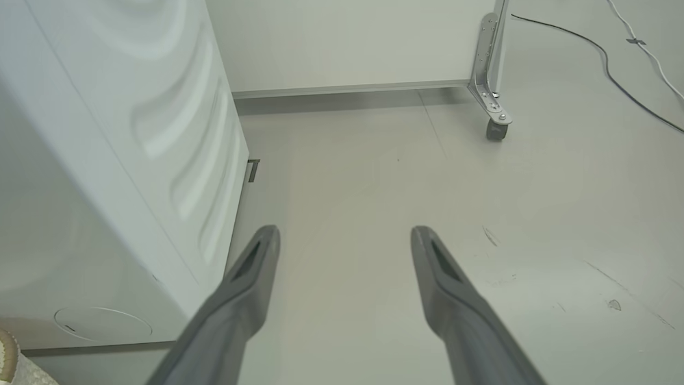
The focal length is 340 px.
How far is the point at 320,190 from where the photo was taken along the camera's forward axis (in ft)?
2.368

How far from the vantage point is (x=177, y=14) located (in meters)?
0.471

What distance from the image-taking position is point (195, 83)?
1.676 feet

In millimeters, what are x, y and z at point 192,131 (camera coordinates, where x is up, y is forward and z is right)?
(85, 476, -211)

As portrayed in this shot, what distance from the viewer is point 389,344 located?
46.3 cm

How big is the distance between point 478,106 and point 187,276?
0.848 m

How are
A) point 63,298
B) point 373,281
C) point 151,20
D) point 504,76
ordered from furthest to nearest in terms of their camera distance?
point 504,76 → point 373,281 → point 151,20 → point 63,298

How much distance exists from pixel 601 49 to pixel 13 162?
5.140ft

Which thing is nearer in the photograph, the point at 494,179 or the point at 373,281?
the point at 373,281

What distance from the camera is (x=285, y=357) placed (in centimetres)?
45.2

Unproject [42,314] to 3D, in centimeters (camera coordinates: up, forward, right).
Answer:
(-14.4, 36.5, -35.7)

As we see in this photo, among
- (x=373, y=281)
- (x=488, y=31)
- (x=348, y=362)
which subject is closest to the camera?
(x=348, y=362)

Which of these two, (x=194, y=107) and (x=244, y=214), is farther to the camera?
(x=244, y=214)

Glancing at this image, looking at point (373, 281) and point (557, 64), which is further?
point (557, 64)

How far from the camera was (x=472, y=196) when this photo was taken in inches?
27.06

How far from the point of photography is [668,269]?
0.539 m

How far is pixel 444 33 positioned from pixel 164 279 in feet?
2.558

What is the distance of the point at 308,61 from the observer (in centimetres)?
84.0

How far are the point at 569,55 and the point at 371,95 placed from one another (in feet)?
2.407

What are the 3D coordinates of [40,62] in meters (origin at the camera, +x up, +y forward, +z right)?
(0.087, 0.222, -0.202)

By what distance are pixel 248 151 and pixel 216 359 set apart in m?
0.816

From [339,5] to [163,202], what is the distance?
602 millimetres

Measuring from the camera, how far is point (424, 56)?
85.0 centimetres
